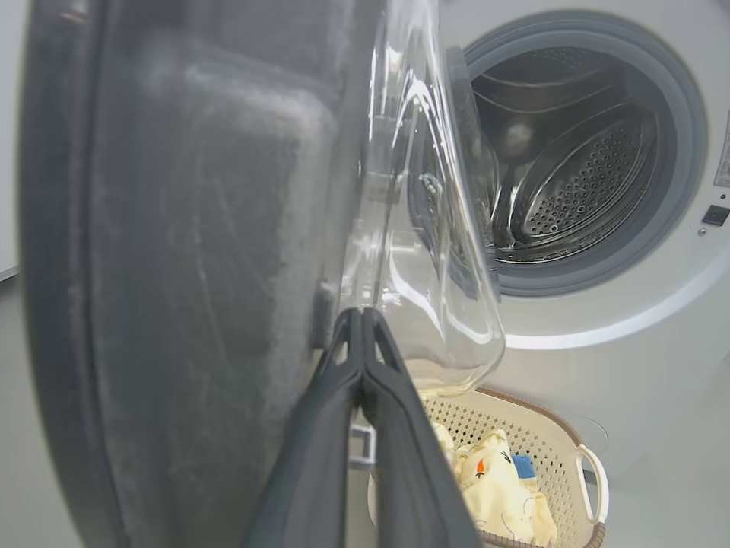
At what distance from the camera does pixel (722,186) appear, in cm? 39.2 cm or so.
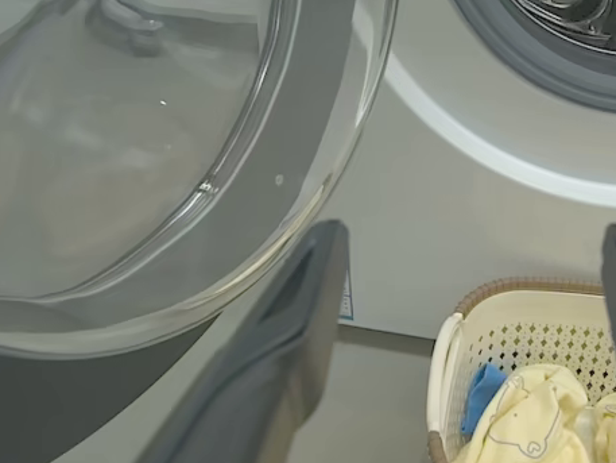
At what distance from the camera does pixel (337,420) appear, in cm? 62.7 cm or so.
